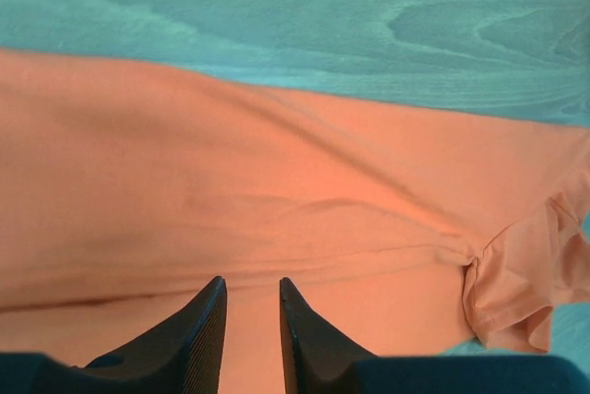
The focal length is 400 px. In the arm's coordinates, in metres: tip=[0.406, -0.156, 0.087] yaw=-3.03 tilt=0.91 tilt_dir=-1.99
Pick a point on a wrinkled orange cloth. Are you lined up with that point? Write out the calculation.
Wrinkled orange cloth: pixel (105, 183)
Going straight down, the gripper lands at: (183, 258)
Offset right in the image ≈ -0.037 m
Offset up in the image ≈ 0.038 m
Image right, in the arm's axes = (cos(yaw), sin(yaw)) = (cos(-3.03), sin(-3.03)) = (-0.994, -0.111)
Image up, in the arm's axes = (-sin(yaw), cos(yaw)) = (0.111, -0.994)
Move = offset right · image right + offset up · image up = -0.037 · (-0.994, -0.111) + 0.038 · (0.111, -0.994) = (0.041, -0.034) m
Goal = tip + move = (0.406, -0.156) + (0.041, -0.034) = (0.447, -0.190) m
Distance to move = √(0.041² + (-0.034)²) = 0.053 m
Lined up (within 0.02 m)? 0.053 ≥ 0.02, so no
